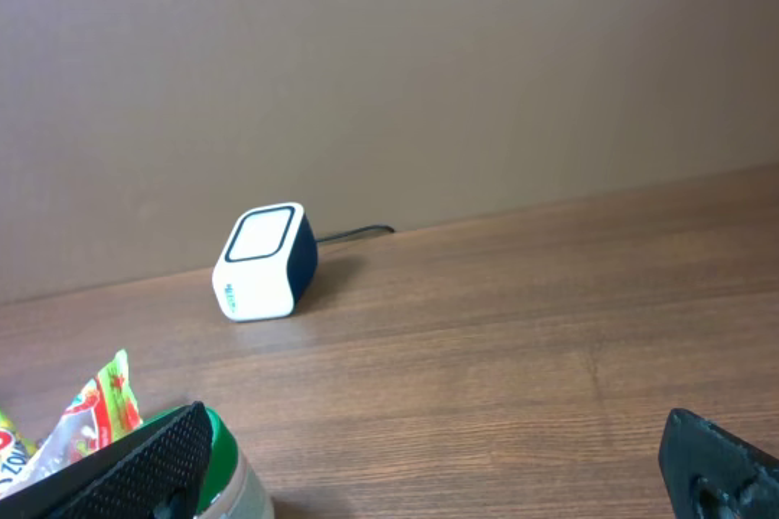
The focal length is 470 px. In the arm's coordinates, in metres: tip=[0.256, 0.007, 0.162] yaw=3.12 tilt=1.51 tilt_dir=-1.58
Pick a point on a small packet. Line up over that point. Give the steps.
Small packet: at (5, 451)
Going straight down, the gripper lands: below the image
Offset right in the image: about -0.338 m
Offset up in the image: about 0.154 m
Image right, in the arm's axes = (cos(yaw), sin(yaw)) = (cos(3.12), sin(3.12)) = (-1.000, 0.022)
Image up, in the arm's axes = (-sin(yaw), cos(yaw)) = (-0.022, -1.000)
Move = offset right * image right + offset up * image up = -0.338 * (-1.000, 0.022) + 0.154 * (-0.022, -1.000) = (0.335, -0.161) m
Target = tip + move = (0.256, 0.007) + (0.335, -0.161) = (0.591, -0.154) m
Length of the move = sqrt(0.335^2 + (-0.161)^2) = 0.372 m
Lined up before the move (within 0.02 m)? 0.372 >= 0.02, so no
